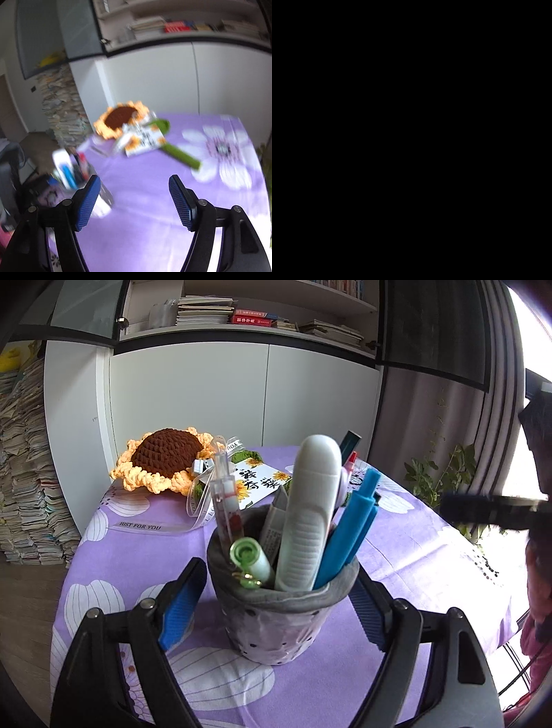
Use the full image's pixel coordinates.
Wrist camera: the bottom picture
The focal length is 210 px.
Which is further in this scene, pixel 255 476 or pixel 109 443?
pixel 109 443

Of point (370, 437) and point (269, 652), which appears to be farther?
point (370, 437)

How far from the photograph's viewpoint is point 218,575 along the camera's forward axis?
0.272 ft

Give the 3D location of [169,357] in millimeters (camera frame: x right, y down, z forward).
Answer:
(-318, -438, 447)

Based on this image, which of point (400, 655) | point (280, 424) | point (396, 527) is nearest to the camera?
point (400, 655)

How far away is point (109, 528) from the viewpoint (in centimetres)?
21.9

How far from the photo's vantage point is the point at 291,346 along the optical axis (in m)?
0.579

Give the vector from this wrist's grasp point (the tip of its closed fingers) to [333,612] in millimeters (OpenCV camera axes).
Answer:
(50, 60, 34)

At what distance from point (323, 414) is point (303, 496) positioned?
0.781m

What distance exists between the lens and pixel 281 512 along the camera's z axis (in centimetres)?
9.7

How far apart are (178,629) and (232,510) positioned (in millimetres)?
57

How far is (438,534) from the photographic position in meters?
0.269

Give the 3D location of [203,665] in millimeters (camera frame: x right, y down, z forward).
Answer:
(-54, 117, 114)

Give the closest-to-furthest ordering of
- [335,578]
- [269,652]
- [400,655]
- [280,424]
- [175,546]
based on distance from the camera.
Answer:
[400,655] → [335,578] → [269,652] → [175,546] → [280,424]

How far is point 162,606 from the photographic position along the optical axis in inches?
2.75

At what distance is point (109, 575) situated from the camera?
0.529ft

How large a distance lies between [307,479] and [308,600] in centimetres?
4.4

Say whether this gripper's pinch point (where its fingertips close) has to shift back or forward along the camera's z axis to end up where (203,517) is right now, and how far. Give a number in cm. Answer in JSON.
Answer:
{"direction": "forward", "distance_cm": 10.7}

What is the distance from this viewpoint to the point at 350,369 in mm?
667

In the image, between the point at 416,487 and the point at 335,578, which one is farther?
the point at 416,487

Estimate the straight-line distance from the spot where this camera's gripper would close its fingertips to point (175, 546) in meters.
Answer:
0.142

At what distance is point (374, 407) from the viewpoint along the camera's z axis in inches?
31.79

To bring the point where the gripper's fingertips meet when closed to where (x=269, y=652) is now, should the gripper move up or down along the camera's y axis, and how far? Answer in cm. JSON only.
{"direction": "down", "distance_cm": 5.2}

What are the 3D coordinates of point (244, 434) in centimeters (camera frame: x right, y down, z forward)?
(-11.1, -24.2, 68.6)

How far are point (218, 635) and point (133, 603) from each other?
0.086 meters

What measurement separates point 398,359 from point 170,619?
3.345ft

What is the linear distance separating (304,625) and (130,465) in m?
0.335
